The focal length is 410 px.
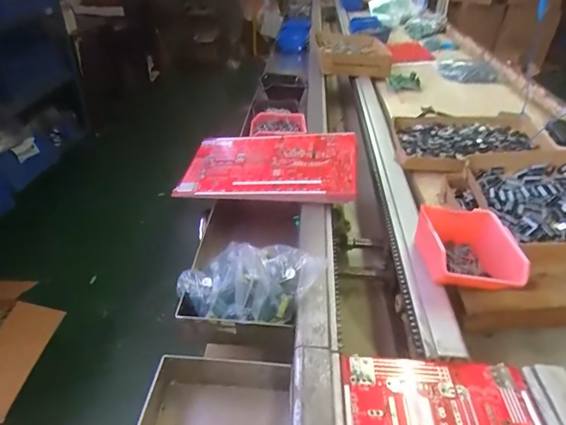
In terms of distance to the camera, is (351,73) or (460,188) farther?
(351,73)

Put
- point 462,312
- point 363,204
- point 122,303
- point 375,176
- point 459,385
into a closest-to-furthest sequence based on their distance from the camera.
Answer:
point 459,385
point 462,312
point 375,176
point 363,204
point 122,303

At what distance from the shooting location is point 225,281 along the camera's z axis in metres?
0.508

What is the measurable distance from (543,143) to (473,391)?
65.7 cm

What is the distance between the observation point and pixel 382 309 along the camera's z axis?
2.221ft

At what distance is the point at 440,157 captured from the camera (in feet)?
2.734

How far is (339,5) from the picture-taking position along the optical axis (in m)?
2.179

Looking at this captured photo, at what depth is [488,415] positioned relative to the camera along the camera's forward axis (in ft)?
1.380

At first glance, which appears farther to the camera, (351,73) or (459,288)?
(351,73)

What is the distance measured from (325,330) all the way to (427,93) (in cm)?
91.7

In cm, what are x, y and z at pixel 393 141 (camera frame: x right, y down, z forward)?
(25.0, -16.0, 92.5)

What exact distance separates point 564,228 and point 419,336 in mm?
291

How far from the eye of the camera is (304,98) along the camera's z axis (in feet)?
3.788

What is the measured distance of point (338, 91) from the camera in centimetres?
146.7

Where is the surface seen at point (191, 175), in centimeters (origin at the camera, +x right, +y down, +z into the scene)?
(-17.1, -6.9, 75.6)

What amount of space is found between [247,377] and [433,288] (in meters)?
0.267

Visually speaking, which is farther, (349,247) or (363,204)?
(363,204)

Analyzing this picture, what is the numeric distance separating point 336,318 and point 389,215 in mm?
241

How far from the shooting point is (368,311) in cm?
68.4

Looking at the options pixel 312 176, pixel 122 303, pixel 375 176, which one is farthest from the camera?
pixel 122 303

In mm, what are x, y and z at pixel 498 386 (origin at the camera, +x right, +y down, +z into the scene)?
(235, 189, 447)

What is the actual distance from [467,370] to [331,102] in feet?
3.737

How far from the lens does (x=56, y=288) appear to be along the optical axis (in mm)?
1492
